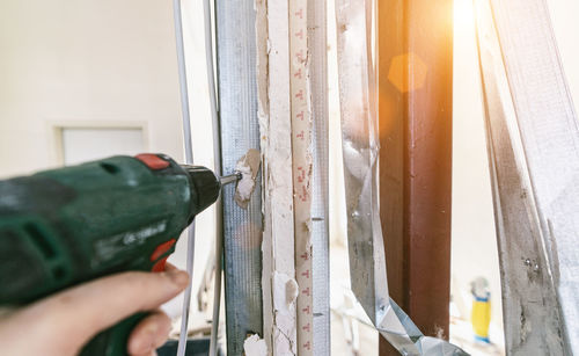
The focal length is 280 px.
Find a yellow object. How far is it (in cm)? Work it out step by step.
Location: (481, 318)
Opposite edges: (481, 298), (482, 340)
Span in the image = sqrt((482 - 481)**2 + (340 - 298)**2) = 42 px
Actual span ~ 21.0 cm
Depth = focal length * actual span / span in the image = 280 * 21.0 / 42 = 140.0 cm
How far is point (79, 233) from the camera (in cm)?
38.9
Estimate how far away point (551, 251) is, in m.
0.556
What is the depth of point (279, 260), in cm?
54.6
